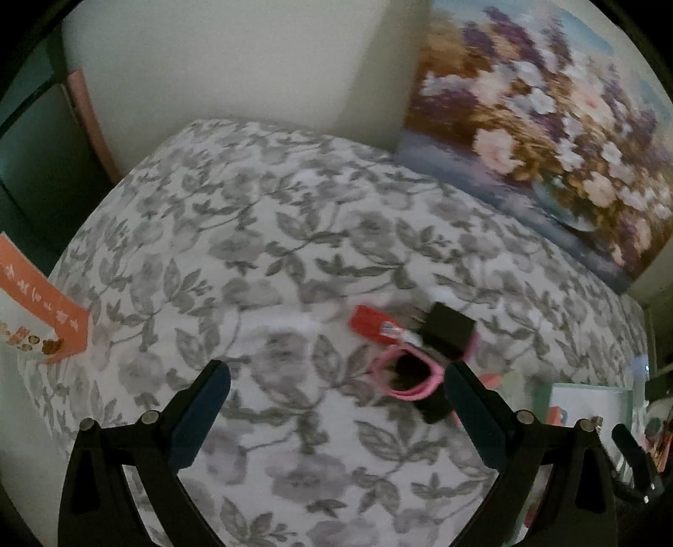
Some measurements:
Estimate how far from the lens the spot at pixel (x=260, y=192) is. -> 34.1 cm.
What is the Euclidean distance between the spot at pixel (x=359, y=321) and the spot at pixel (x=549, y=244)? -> 38.6 cm.
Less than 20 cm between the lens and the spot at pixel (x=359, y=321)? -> No.
